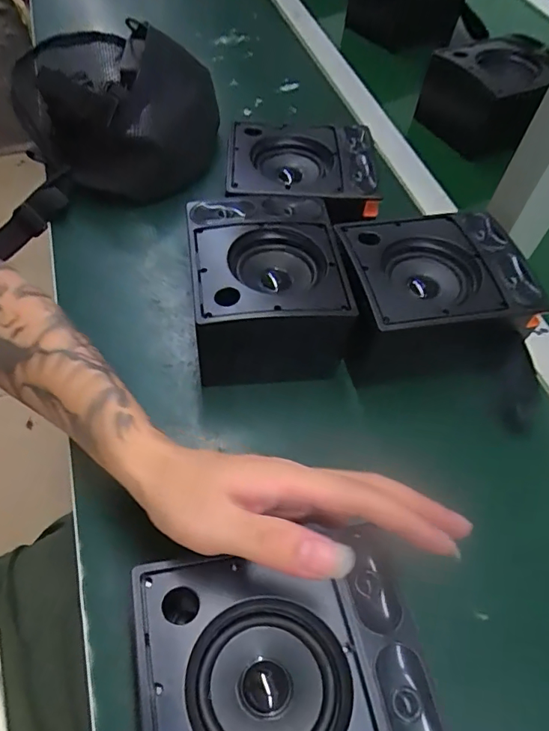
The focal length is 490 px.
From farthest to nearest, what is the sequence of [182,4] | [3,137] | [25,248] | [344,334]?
[3,137] > [182,4] > [25,248] > [344,334]

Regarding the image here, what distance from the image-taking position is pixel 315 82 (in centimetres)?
72.0

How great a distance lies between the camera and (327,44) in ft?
2.53

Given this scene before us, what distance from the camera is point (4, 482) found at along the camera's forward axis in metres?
1.15

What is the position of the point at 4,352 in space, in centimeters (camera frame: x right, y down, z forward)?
(-18.6, -0.9, 32.9)

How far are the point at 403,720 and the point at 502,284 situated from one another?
317 mm

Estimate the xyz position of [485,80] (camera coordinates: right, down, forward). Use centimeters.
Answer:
(25.0, -33.8, 65.6)

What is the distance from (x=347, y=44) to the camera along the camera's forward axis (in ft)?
2.87

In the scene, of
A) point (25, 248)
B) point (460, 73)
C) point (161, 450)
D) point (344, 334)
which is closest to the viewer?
point (161, 450)

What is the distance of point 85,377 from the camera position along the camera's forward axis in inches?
12.11

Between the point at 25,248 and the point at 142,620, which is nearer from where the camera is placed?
the point at 142,620

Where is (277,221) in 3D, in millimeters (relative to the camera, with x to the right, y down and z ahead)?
(1, -118, 427)

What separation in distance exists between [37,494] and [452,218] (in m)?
1.12

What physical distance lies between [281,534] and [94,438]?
0.14 m

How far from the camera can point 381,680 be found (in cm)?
22.8

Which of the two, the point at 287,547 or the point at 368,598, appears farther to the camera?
the point at 368,598

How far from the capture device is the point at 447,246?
427 millimetres

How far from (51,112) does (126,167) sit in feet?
0.28

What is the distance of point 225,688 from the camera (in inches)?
8.98

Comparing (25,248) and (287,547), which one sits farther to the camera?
(25,248)

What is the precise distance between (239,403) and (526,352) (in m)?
0.24

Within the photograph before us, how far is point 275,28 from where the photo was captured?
31.66 inches

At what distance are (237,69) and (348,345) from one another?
53.3 centimetres
